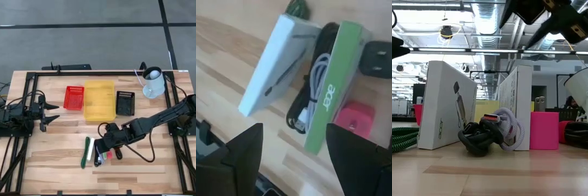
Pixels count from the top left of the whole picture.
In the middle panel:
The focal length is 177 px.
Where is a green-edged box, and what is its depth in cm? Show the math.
Location: (335, 81)
Opposite edges: (314, 153), (356, 23)
Span in the image = √((356 - 314)² + (153 - 23)²) = 137 px
True span ≈ 11.4 cm
Depth = focal length × true span / span in the image = 177 × 11.4 / 137 = 14.7 cm
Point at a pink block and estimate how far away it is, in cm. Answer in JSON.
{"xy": [355, 119], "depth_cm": 18.1}
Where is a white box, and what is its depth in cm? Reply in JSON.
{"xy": [269, 65], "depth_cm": 17.1}
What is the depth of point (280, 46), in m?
0.160
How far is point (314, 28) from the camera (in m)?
0.191
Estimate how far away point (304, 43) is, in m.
0.198
